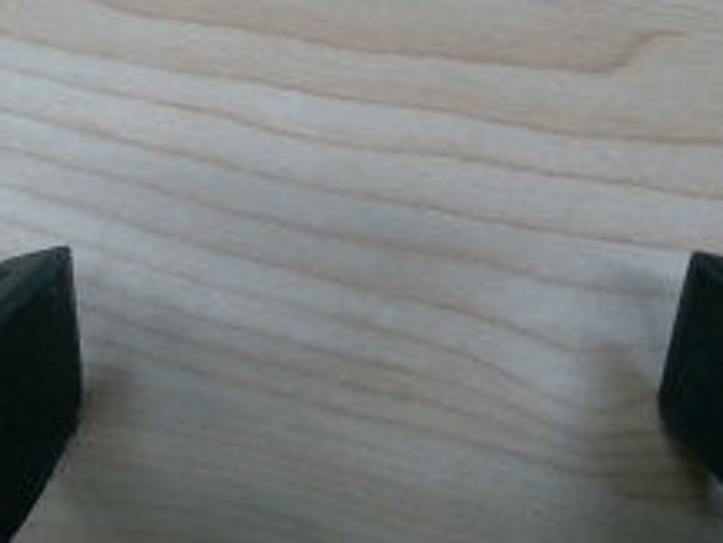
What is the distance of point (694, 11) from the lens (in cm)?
14.0

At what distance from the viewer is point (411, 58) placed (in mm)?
130

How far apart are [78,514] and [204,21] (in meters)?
0.088

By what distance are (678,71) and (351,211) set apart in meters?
0.066

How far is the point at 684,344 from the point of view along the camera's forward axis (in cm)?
8.9

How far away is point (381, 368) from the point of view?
0.104 meters

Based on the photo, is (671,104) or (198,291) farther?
(671,104)

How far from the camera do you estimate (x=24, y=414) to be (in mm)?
73

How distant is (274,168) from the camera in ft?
0.387

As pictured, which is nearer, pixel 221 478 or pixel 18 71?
pixel 221 478

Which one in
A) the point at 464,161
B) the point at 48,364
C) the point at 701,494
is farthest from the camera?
the point at 464,161

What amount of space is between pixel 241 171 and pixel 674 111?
7.5cm

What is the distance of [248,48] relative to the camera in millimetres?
129

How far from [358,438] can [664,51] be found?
9.1 cm

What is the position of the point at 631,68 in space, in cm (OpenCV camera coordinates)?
(4.8, -3.6, 13.3)

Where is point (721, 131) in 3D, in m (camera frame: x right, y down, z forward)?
(0.061, -0.024, 0.128)

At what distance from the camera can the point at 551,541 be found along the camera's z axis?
0.315 ft

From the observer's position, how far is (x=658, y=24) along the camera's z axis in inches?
5.42

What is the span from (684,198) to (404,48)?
5.4cm

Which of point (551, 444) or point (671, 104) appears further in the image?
point (671, 104)

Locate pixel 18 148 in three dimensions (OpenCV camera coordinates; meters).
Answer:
(-0.057, -0.021, 0.116)

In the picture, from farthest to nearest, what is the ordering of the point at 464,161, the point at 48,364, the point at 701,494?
the point at 464,161
the point at 701,494
the point at 48,364
